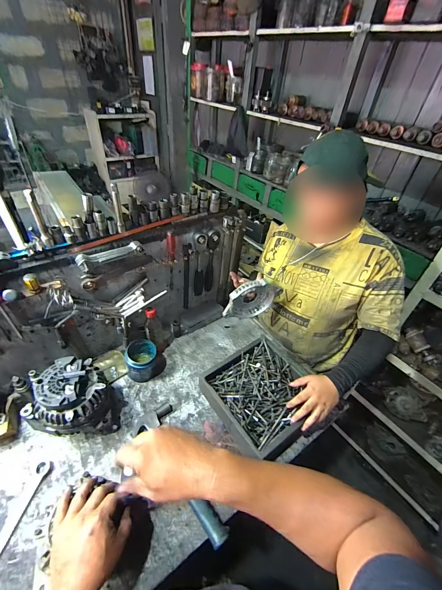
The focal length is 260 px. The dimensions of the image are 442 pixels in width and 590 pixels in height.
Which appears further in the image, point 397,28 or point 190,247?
point 397,28

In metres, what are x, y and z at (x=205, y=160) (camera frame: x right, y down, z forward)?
(-0.124, -1.054, 2.068)

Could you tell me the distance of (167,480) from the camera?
334 mm

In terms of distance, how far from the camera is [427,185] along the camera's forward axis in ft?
3.997

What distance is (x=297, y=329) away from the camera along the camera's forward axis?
34.50 inches

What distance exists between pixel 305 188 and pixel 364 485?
63.14 inches

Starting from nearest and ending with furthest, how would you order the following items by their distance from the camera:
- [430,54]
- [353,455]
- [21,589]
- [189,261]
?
[21,589] < [189,261] < [430,54] < [353,455]

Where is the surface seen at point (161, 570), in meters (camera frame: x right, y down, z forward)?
(-0.117, 0.541, 0.520)

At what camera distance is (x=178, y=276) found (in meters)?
0.877

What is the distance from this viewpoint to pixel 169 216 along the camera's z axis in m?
0.717

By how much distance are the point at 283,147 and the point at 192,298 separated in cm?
129.4

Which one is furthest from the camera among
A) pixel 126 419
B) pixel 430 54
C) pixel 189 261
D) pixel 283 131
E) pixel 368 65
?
pixel 283 131

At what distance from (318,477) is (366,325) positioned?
20.93 inches

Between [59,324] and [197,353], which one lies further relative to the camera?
[197,353]

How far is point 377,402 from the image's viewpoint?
1.287 m

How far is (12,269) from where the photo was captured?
57.1 centimetres

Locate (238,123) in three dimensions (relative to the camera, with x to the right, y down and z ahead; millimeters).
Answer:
(106, -1036, 1595)

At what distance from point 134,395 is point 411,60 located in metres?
1.681

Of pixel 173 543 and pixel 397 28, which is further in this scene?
pixel 397 28

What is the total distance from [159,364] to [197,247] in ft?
1.308

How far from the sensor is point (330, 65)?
1346 millimetres

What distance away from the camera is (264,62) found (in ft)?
4.802

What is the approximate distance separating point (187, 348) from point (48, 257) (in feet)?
1.653
